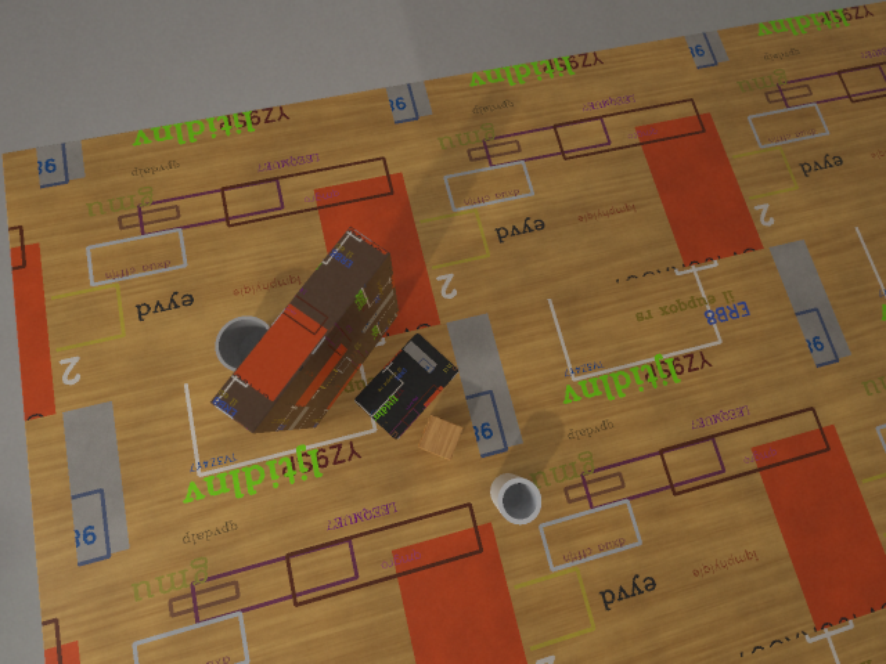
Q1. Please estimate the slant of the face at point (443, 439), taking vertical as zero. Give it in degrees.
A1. 90°

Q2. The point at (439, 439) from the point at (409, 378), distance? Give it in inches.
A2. 2.6 in

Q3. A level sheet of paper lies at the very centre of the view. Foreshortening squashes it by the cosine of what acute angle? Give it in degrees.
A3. 12°

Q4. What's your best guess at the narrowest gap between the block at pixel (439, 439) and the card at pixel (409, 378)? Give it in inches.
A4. 0.3 in

